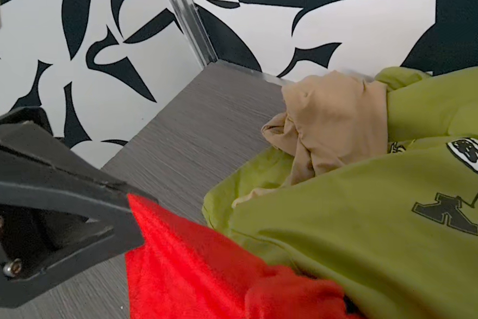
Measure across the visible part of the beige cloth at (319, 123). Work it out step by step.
Physical span ≈ 15.8 cm
Edges: (268, 141), (385, 102)
Span in the image = sqrt((385 - 268)^2 + (141 - 102)^2) = 123 px
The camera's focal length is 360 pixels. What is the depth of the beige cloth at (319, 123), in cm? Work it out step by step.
Distance = focal length * physical span / span in the image = 360 * 15.8 / 123 = 46.2 cm
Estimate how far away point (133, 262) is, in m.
0.156
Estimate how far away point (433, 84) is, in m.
0.403
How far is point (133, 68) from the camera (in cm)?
71.5
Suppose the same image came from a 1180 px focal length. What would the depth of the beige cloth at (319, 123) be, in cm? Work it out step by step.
Distance = focal length * physical span / span in the image = 1180 * 15.8 / 123 = 151.6 cm
